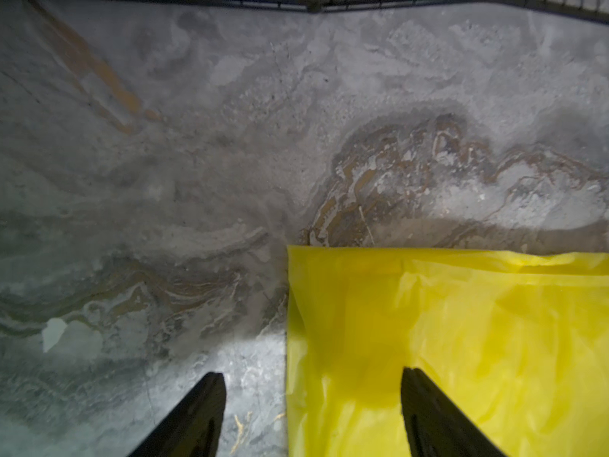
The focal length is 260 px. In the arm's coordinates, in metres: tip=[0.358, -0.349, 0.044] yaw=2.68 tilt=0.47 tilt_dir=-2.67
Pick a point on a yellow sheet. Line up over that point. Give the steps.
Yellow sheet: pixel (549, 341)
Going straight down, the gripper lands at: (298, 346)
Offset right in the image ~ 0.137 m
Offset up in the image ~ -0.011 m
Image right, in the arm's axes = (cos(yaw), sin(yaw)) = (cos(2.68), sin(2.68)) = (-0.895, 0.445)
Image up, in the arm's axes = (-sin(yaw), cos(yaw)) = (-0.445, -0.895)
Move = offset right * image right + offset up * image up = 0.137 * (-0.895, 0.445) + (-0.011) * (-0.445, -0.895) = (-0.118, 0.071) m
New position = tip + move = (0.358, -0.349) + (-0.118, 0.071) = (0.240, -0.278) m
Length of the move = sqrt((-0.118)**2 + 0.071**2) = 0.138 m
Lined up before the move (within 0.02 m)? 0.138 >= 0.02, so no
